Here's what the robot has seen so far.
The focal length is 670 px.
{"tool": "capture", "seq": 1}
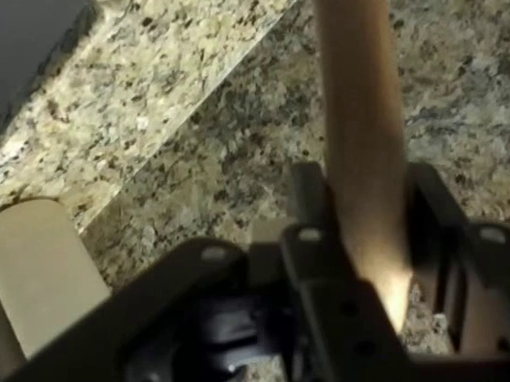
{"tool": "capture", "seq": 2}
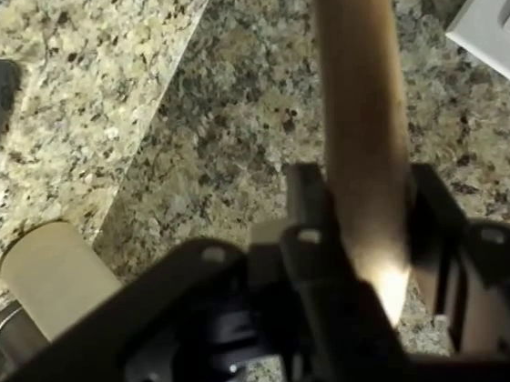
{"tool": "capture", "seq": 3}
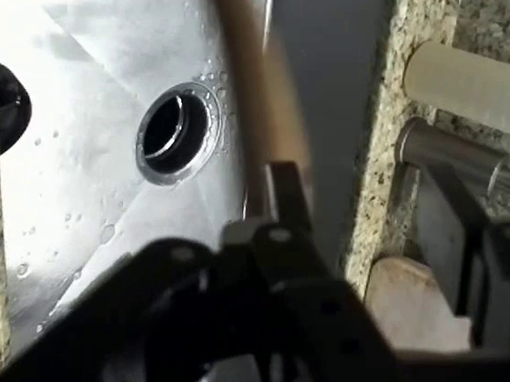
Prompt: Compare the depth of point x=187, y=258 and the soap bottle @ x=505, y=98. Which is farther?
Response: the soap bottle @ x=505, y=98

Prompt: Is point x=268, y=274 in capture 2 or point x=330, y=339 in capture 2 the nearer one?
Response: point x=330, y=339 in capture 2

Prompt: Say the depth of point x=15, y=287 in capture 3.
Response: 61.3 centimetres

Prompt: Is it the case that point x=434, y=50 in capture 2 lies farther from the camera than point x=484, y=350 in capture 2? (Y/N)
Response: Y

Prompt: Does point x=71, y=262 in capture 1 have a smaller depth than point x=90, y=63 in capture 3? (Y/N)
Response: Y

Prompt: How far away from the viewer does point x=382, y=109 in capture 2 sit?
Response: 15.1 centimetres

